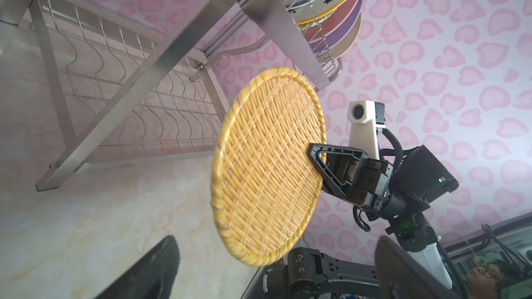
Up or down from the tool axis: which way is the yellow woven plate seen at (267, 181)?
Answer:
Down
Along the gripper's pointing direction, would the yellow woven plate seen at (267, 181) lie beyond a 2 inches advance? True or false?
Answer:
True
